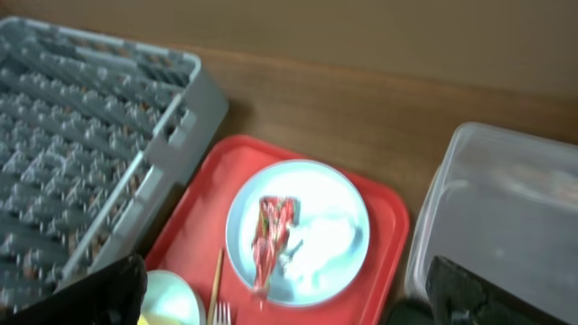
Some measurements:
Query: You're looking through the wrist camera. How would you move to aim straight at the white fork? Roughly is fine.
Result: left by 3 in / down by 10 in
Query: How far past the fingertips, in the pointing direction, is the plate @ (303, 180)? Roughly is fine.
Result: 11 in
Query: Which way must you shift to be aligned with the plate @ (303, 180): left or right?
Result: right
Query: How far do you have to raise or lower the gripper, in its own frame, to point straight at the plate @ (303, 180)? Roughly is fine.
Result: down by 5 in
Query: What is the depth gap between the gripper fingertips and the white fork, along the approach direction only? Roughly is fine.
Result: 7 in
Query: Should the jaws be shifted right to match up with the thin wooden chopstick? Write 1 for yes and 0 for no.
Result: 0
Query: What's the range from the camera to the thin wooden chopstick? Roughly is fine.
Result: 15 in
